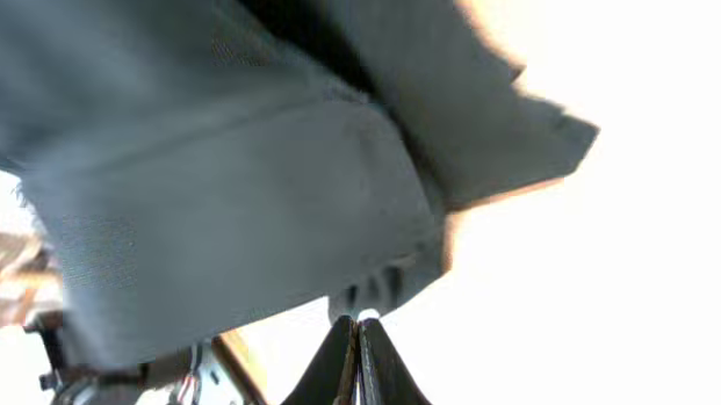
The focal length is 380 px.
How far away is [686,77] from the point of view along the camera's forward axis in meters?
0.262

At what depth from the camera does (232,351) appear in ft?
1.354

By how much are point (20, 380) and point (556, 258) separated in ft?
1.302

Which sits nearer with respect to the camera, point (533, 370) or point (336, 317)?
point (533, 370)

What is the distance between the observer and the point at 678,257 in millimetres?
252

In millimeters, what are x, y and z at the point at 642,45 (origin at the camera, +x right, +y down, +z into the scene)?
(209, -116, 277)

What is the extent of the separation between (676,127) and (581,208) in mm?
82

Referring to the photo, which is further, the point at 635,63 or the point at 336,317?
the point at 336,317

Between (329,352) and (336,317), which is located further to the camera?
(336,317)

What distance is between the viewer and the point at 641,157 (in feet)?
0.880

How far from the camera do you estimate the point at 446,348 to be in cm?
31.2

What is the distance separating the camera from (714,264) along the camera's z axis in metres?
0.243

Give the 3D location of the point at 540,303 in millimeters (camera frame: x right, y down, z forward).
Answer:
(136, 76, 285)

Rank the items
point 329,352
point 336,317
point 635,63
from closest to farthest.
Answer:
point 329,352 → point 635,63 → point 336,317

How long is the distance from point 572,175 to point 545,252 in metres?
0.062

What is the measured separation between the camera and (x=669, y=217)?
0.257 meters

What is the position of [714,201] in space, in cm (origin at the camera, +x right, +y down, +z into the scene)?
(23.2, -0.1, 24.7)

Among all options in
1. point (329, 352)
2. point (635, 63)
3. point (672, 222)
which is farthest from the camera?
point (635, 63)

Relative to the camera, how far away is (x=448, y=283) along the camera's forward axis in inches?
12.55

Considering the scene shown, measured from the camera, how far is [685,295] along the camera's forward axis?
9.75 inches

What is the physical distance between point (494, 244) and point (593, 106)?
13.0cm

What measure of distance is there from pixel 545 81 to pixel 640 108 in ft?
0.227
